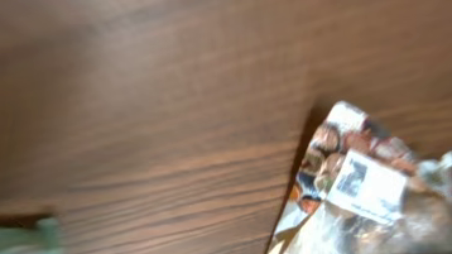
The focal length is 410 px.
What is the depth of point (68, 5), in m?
0.216
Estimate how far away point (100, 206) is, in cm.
25.3
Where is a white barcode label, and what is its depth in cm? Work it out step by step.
Location: (369, 183)
Endpoints: (359, 214), (382, 165)
Size in pixels = sqrt((382 - 359)^2 + (214 - 165)^2) = 54 px
Actual size ≈ 3.8 cm
Distance = focal length * actual size / size in pixels = 410 * 3.8 / 54 = 28.9 cm
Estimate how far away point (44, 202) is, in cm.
24.1
